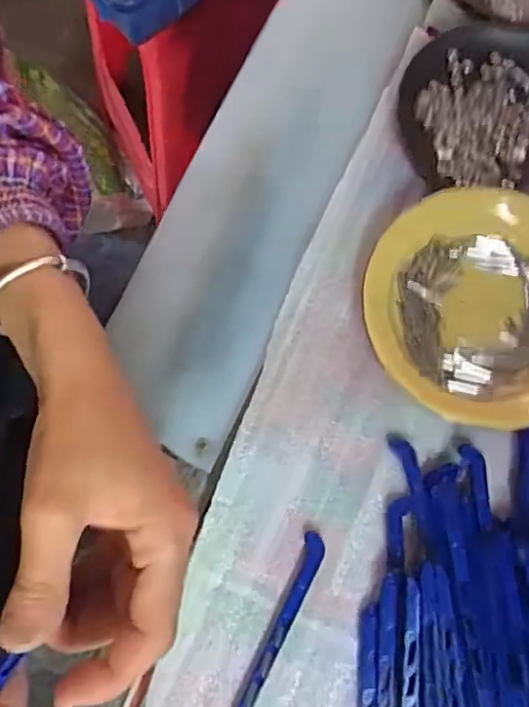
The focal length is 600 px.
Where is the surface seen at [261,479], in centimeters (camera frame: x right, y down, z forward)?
(-0.2, 6.9, 32.8)

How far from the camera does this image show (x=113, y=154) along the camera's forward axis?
917mm

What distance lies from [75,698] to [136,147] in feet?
2.492

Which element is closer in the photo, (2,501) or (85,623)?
(85,623)

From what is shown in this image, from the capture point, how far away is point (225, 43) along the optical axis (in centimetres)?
61.0

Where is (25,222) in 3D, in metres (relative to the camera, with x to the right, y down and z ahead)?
(-0.109, -0.059, 0.268)

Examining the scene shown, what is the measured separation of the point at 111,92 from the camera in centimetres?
83.9

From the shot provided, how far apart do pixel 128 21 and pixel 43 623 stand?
0.483 metres

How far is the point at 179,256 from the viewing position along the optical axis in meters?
0.358

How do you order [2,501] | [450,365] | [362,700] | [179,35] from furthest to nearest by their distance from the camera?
[179,35], [2,501], [450,365], [362,700]

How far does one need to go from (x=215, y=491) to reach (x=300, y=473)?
4.8 centimetres

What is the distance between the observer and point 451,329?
35.8 cm

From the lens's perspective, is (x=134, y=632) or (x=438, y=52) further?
(x=438, y=52)

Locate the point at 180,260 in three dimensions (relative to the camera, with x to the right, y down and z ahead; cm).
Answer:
(-5.0, -5.6, 35.8)

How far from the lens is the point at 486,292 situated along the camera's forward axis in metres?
0.365

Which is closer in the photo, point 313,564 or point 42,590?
point 42,590

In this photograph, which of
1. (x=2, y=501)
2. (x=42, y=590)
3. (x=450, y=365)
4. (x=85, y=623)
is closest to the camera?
(x=42, y=590)

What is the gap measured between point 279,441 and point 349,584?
0.275 feet

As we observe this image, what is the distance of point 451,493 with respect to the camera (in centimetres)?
33.1

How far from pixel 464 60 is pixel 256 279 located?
0.192 m

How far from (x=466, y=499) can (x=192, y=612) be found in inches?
6.26

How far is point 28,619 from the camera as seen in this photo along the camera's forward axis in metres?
0.213

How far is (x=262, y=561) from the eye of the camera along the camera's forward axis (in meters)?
0.324
